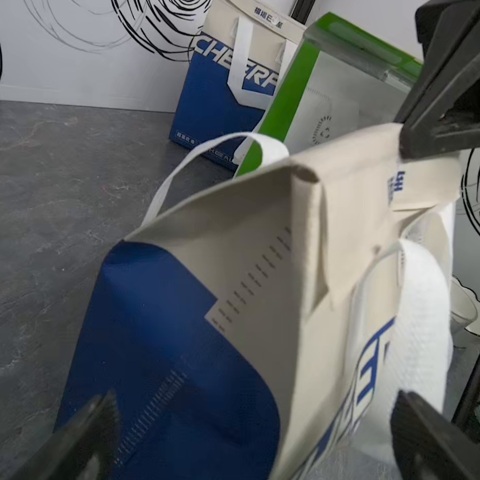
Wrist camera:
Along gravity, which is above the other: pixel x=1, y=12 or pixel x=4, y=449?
pixel x=1, y=12

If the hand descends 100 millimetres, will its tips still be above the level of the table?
yes

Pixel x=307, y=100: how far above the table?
approx. 236 millimetres

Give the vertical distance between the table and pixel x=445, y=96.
approx. 291 millimetres

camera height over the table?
approx. 298 millimetres

